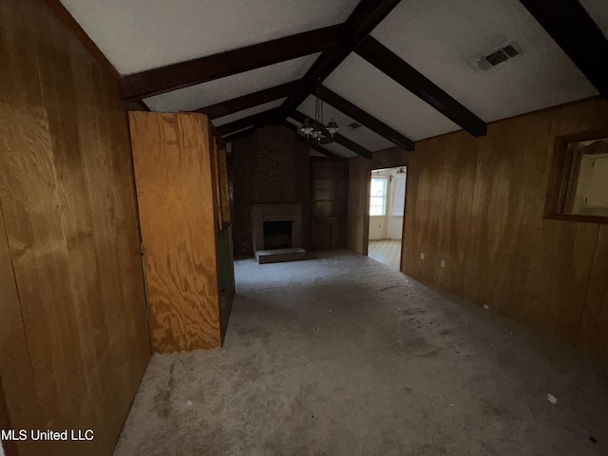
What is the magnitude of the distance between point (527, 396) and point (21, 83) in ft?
10.7

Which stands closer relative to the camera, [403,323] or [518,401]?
[518,401]

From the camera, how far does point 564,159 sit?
240 cm

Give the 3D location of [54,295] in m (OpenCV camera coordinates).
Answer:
(-1.02, 0.28, 1.02)

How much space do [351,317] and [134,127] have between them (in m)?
2.78

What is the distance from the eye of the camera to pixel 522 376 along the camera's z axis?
6.51 ft

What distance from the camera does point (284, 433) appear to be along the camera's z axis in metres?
1.52

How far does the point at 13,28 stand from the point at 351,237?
19.6ft

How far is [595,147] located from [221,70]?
11.3 ft

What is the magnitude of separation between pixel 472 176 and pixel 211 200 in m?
3.18

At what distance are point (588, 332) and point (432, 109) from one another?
277 cm

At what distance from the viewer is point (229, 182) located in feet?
17.9

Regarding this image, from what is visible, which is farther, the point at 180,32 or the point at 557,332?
the point at 557,332

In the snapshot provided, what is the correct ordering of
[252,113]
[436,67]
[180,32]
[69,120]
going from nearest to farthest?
[69,120] → [180,32] → [436,67] → [252,113]

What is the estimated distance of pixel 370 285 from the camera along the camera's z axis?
155 inches

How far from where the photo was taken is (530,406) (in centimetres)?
171

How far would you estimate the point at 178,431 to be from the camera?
1531mm

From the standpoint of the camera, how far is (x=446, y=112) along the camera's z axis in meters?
2.91

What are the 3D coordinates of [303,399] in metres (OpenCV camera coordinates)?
(0.00, 1.21, 1.77)

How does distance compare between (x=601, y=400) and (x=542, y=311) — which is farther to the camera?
(x=542, y=311)

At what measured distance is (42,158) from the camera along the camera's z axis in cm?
99

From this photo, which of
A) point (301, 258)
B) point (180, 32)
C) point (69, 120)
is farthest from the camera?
point (301, 258)

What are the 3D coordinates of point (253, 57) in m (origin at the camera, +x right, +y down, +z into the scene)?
(-0.43, -1.45, 2.13)
